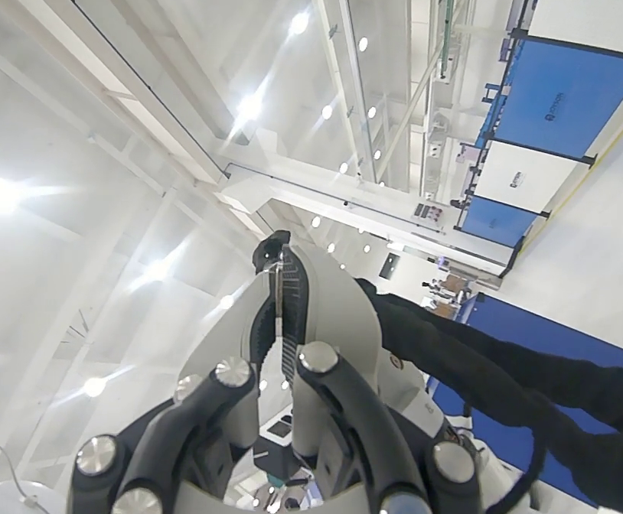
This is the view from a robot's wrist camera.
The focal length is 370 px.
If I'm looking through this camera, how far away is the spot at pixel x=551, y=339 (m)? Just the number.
1.067
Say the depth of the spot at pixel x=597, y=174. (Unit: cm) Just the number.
373.8
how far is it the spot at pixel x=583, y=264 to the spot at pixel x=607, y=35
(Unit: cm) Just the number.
166.4
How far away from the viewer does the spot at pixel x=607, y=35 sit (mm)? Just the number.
2778
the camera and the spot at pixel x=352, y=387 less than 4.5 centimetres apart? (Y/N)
N
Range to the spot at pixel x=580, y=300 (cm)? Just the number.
282.3
